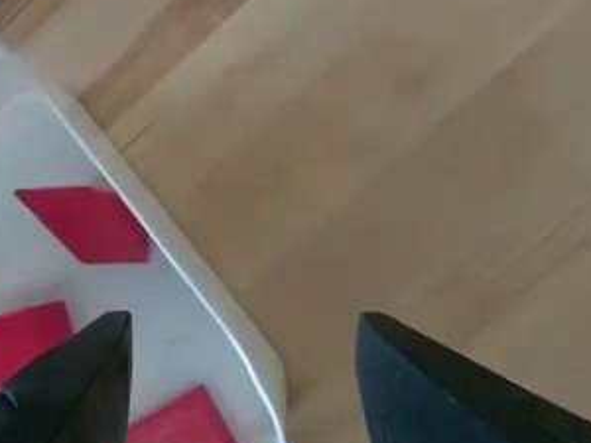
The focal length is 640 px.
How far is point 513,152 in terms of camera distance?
251 millimetres

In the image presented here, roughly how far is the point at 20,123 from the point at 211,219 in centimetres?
10.0

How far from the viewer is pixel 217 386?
25.9cm

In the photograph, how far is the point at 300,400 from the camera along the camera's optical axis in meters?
0.257

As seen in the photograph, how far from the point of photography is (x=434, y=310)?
0.253 metres

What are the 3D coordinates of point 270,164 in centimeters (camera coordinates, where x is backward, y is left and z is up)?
(-26.1, 1.1, 2.3)

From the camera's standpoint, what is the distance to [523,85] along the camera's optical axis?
0.252 m

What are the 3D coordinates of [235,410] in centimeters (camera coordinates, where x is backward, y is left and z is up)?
(-25.8, 2.5, -7.7)

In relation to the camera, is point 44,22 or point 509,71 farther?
point 44,22

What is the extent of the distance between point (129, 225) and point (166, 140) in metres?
0.045

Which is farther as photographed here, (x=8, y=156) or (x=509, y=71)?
(x=8, y=156)

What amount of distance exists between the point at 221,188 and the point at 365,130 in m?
0.061

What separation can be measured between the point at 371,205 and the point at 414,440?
0.566ft

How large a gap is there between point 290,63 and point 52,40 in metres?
0.107

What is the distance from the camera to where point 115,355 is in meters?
0.084

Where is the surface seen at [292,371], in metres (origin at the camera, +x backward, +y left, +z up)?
(-0.258, 0.002, -0.060)

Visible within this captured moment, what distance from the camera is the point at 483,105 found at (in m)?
0.253

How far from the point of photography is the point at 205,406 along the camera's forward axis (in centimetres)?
25.4

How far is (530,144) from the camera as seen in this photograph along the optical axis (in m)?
0.251

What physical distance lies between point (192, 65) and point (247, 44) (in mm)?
25
